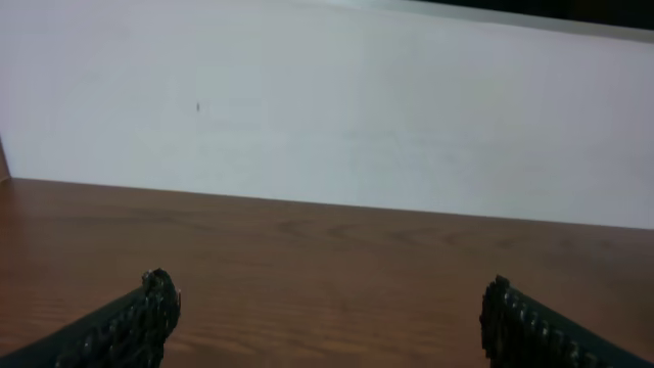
Depth ordering question: the surface at (455, 16) in front of the surface at (257, 261) relative to the camera? (yes/no) -> no
Depth ordering question: the surface at (547, 265) in front of the surface at (431, 194) relative to the camera? (yes/no) -> yes
From where this photo was taken, how far away is the surface at (539, 124)? -> 0.620 m
